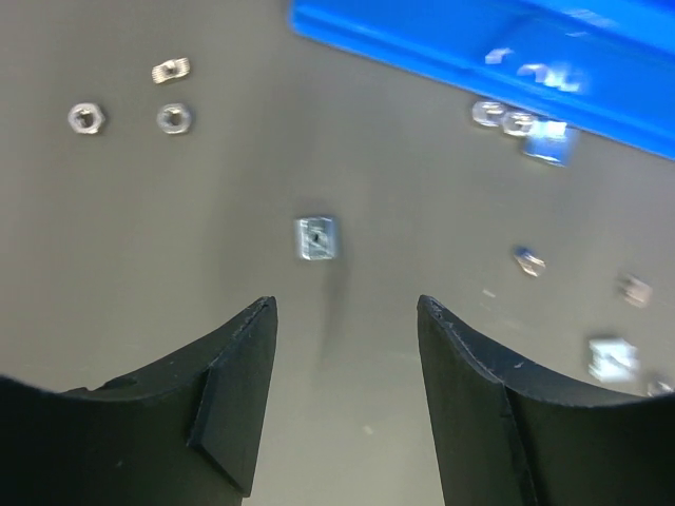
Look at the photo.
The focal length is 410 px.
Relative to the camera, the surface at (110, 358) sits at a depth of 0.195 meters.
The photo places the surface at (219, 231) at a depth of 0.196 meters.
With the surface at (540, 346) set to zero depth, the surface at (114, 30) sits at -0.030 meters.
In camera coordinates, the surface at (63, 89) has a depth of 0.185 meters.
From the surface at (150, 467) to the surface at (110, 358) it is 0.159 meters.
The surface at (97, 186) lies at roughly 0.189 meters from the camera.
